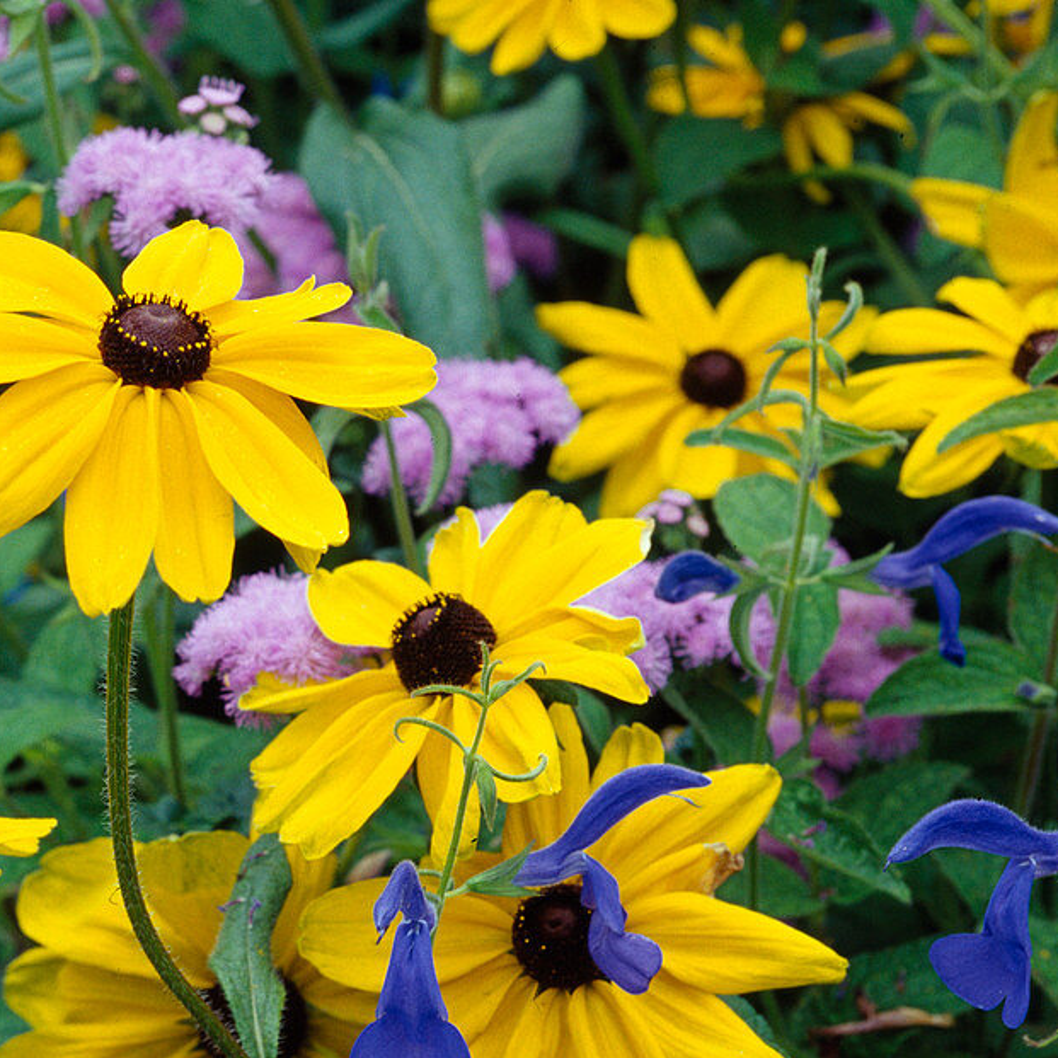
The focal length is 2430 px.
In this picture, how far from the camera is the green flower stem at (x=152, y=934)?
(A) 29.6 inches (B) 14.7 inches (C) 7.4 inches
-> B
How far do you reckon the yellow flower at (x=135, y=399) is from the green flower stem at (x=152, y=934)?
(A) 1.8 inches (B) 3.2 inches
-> B
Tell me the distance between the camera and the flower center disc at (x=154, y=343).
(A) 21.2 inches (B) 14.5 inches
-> B
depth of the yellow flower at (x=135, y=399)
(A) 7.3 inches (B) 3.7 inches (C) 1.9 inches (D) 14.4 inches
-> D
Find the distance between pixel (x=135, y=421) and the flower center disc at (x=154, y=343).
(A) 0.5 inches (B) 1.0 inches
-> A
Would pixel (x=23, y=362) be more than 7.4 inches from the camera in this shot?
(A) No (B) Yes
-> B
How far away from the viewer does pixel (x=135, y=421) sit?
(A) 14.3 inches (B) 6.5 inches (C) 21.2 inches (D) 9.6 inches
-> A
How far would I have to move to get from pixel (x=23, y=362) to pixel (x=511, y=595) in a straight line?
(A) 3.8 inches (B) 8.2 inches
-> A
